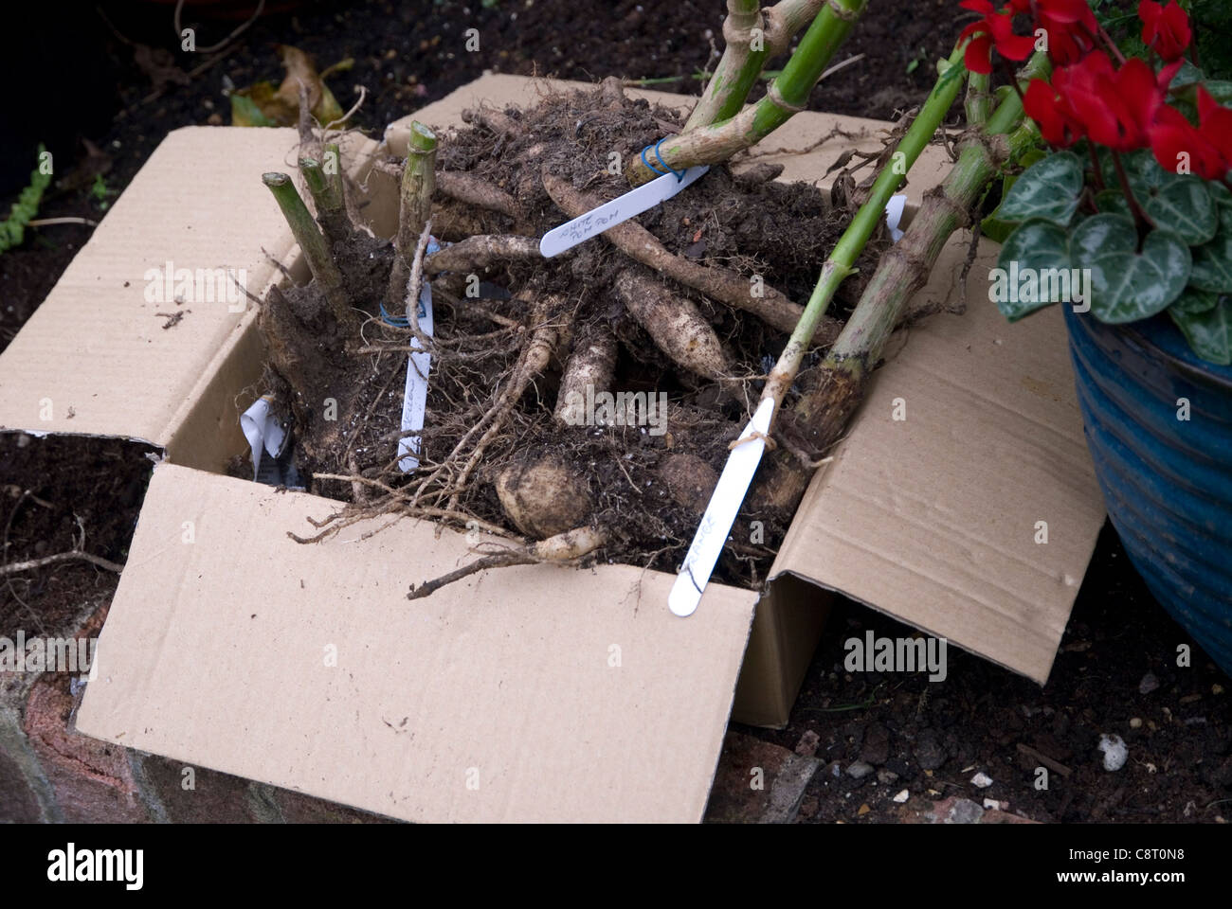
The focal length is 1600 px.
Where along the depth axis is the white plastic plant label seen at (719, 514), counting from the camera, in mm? 950mm.
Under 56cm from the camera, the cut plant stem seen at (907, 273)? No.
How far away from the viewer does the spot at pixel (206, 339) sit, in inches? 43.2in, roughly.
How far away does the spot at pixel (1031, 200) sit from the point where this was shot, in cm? Maybe 83.9cm.
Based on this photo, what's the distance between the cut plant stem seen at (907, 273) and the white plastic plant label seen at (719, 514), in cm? approx 19.2cm
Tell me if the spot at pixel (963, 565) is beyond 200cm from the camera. No.
